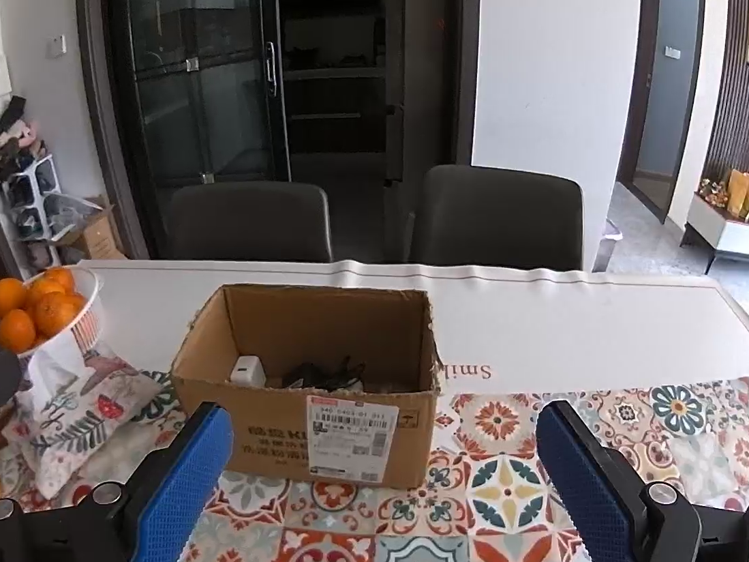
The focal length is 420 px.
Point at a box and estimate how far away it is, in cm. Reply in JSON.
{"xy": [371, 438], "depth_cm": 35.5}
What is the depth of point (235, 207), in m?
0.809
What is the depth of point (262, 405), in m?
0.339
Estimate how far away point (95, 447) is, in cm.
40.1
